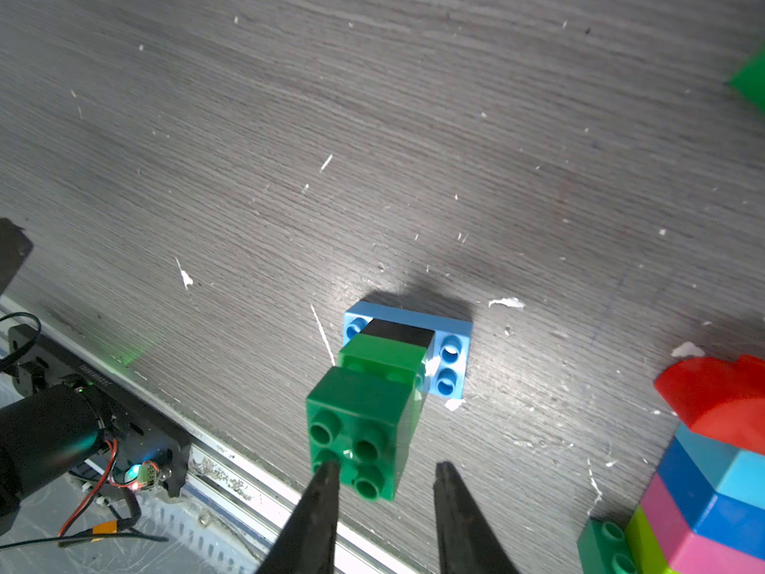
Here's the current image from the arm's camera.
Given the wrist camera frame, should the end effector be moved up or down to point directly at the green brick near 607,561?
Down.
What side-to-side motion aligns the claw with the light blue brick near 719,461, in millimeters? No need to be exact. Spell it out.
One hundred twenty millimetres right.
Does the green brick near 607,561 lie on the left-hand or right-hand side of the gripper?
Right.
